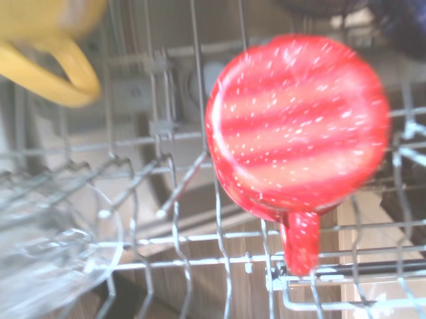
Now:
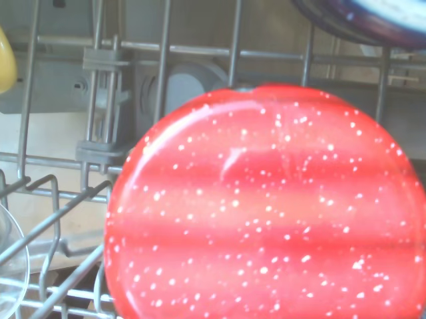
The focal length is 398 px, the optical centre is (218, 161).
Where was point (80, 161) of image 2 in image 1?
[154, 135]
